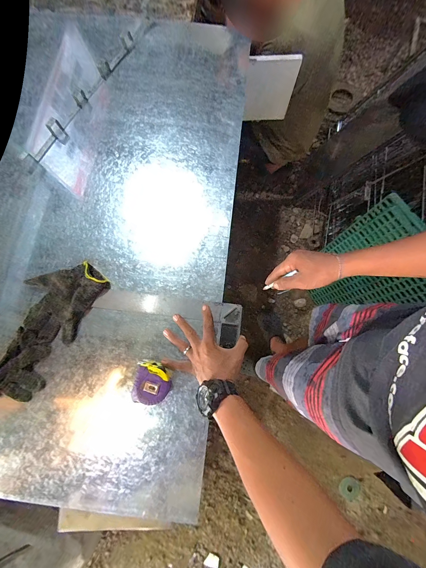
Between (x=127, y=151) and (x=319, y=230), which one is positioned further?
(x=319, y=230)

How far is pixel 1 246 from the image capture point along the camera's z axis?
552 mm

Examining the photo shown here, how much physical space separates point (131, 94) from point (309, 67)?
803mm

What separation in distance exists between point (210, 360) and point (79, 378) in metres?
0.281

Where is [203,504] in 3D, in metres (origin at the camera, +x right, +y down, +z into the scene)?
(-0.046, 1.039, 1.121)

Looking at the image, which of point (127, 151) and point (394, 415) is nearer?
point (394, 415)

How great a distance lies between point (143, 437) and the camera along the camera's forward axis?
0.476m

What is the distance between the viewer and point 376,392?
381mm

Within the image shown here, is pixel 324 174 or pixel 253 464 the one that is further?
pixel 324 174

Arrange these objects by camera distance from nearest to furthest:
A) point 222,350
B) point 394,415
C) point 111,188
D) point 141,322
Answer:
point 394,415
point 222,350
point 141,322
point 111,188

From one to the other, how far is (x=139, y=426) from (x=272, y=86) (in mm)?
1080

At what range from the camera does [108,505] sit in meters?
0.449

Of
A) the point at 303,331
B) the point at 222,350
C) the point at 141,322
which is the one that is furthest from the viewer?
the point at 303,331

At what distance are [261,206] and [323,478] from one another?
57.22 inches

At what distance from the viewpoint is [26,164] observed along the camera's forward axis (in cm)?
59.1

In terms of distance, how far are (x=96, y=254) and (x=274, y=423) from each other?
1.155 metres

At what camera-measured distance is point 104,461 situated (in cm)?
46.4

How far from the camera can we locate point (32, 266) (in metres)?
0.540

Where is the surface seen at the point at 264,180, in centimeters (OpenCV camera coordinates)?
(32.6, -65.6, 150.6)

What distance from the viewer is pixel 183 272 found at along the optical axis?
0.536m

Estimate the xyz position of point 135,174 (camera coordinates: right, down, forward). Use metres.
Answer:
(-0.191, -0.271, 0.587)

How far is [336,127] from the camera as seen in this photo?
1.428 metres

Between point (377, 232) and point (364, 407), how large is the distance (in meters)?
0.694
